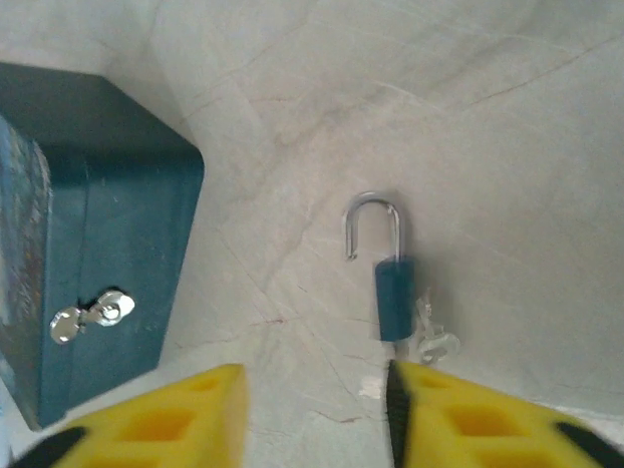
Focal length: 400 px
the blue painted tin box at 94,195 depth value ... 0.161 metres
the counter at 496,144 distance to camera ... 0.118 metres
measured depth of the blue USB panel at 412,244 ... No blue USB panel in this image
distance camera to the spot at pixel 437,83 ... 0.126 metres
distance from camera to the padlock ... 0.136 metres
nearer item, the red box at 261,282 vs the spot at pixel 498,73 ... Not in this picture
